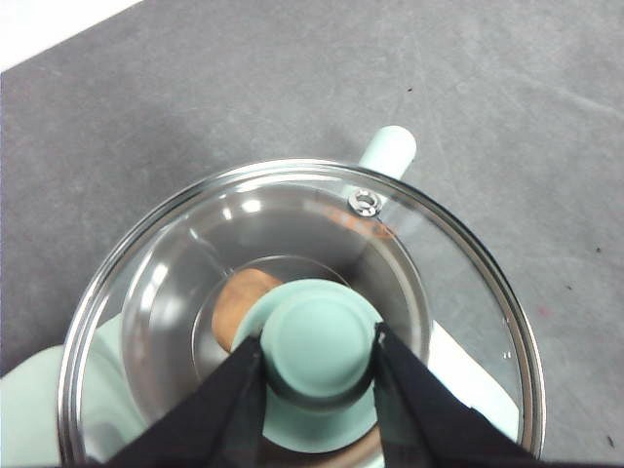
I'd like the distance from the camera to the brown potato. Maybe 180 mm.
